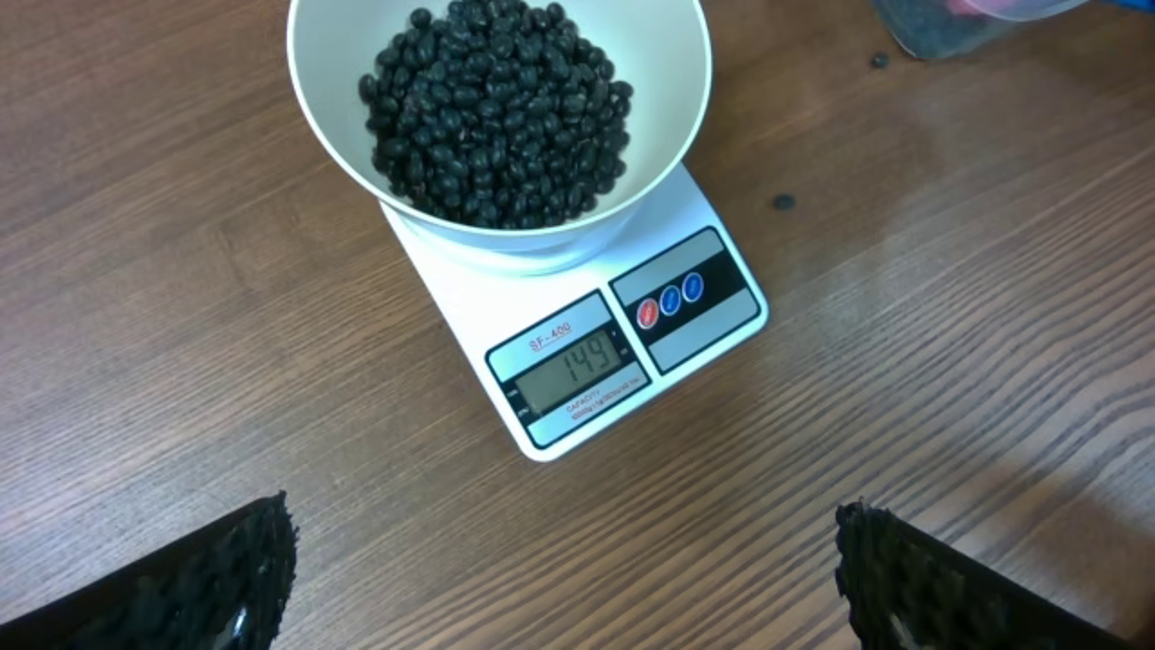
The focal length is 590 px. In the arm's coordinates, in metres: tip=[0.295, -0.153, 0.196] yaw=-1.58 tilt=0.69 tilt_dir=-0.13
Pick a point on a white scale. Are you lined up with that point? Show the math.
White scale: pixel (583, 336)
Where the gripper would land if lowered straight down: (534, 485)
Gap right in the image ≈ 0.021 m
Gap up in the image ≈ 0.073 m
Image right, in the arm's axes = (cos(yaw), sin(yaw)) = (cos(-1.58), sin(-1.58)) = (-0.009, -1.000)
Image up, in the arm's axes = (-sin(yaw), cos(yaw)) = (1.000, -0.009)
Move = gap right · image right + gap up · image up = 0.021 · (-0.009, -1.000) + 0.073 · (1.000, -0.009) = (0.073, -0.022) m
New position = tip + move = (0.295, -0.153) + (0.073, -0.022) = (0.368, -0.175) m
Length of the move = √(0.073² + (-0.022)²) = 0.076 m
Lined up (within 0.02 m)? 0.076 ≥ 0.02, so no
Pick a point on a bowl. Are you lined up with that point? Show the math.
Bowl: pixel (652, 35)
Where the gripper would land if lowered straight down: (534, 485)
Gap right in the image ≈ 0.046 m
Gap up in the image ≈ 0.207 m
Image right, in the arm's axes = (cos(yaw), sin(yaw)) = (cos(-1.58), sin(-1.58)) = (-0.009, -1.000)
Image up, in the arm's axes = (-sin(yaw), cos(yaw)) = (1.000, -0.009)
Move = gap right · image right + gap up · image up = 0.046 · (-0.009, -1.000) + 0.207 · (1.000, -0.009) = (0.207, -0.048) m
New position = tip + move = (0.295, -0.153) + (0.207, -0.048) = (0.502, -0.201) m
Length of the move = √(0.207² + (-0.048)²) = 0.212 m
Lined up (within 0.02 m)? 0.212 ≥ 0.02, so no
